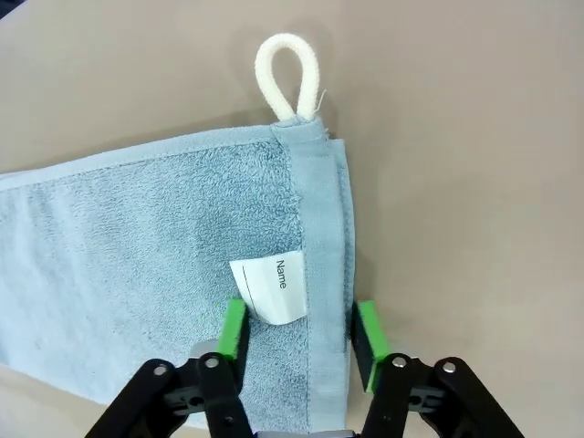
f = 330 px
Of the spot at pixel <140, 259> and the white name label located at <275, 287>, which is a longer way from the camera?
The spot at pixel <140, 259>.
Where along the depth axis is the spot at pixel <465, 185>, counting from the camera in metres? A rough figure will do.
Roughly 0.13 m from the viewpoint.
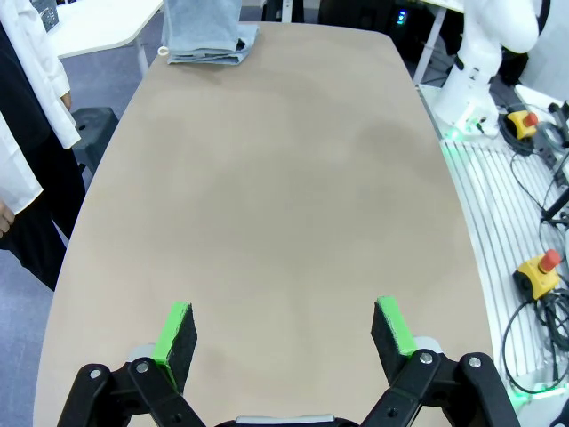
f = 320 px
Of the towel located at <206, 36> and the spot at pixel <252, 174>, which is a longer way from the camera?
The towel located at <206, 36>.
Where along the depth axis is the spot at pixel <530, 104>, counting from the camera in metres? A rough figure will do.
Roughly 0.86 m from the viewpoint.
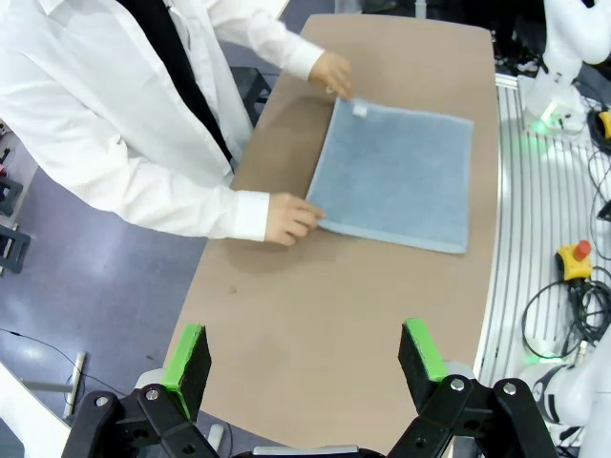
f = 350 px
Of the spot at pixel <263, 157> and the matt counter located at <315, 286>, which is a longer way from the camera?
The spot at pixel <263, 157>.
Where along the depth axis is the spot at pixel <334, 308>, counting from the camera in metres? A rough figure will do.
Roughly 0.64 m from the viewpoint.
